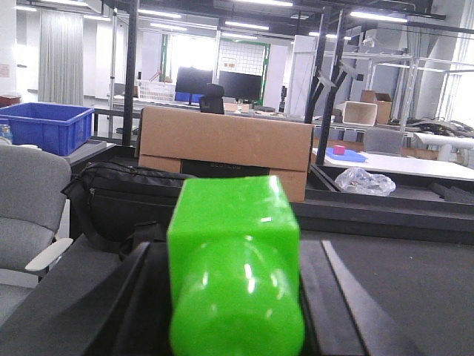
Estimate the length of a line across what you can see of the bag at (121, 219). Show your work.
True size ≈ 18.7 cm
Edges: (116, 252), (130, 167)
Size in pixels = √((130 − 116)² + (252 − 167)²) = 86 px
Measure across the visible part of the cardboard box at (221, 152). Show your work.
True size ≈ 44.4 cm
Edges: (140, 143), (308, 163)
Size in pixels = √((308 − 140)² + (163 − 143)²) = 169 px
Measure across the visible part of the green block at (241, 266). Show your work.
True size ≈ 2.9 cm
Edges: (170, 268), (298, 265)
Size in pixels = √((298 − 170)² + (268 − 265)²) = 128 px
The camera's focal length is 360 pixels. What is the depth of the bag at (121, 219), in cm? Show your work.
Depth = focal length × true size / size in pixels = 360 × 18.7 / 86 = 78.3 cm
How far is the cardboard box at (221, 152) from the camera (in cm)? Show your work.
Depth = focal length × true size / size in pixels = 360 × 44.4 / 169 = 94.6 cm
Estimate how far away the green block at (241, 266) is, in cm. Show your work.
Depth = focal length × true size / size in pixels = 360 × 2.9 / 128 = 8.2 cm
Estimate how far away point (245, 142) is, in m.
0.955
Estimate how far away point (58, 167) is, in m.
1.164
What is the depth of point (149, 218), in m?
0.804
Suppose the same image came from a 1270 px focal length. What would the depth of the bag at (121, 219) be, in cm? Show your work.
Depth = focal length × true size / size in pixels = 1270 × 18.7 / 86 = 276.2 cm
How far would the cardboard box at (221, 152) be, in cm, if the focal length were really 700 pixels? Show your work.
Depth = focal length × true size / size in pixels = 700 × 44.4 / 169 = 183.9 cm
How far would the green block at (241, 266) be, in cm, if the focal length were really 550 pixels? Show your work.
Depth = focal length × true size / size in pixels = 550 × 2.9 / 128 = 12.5 cm
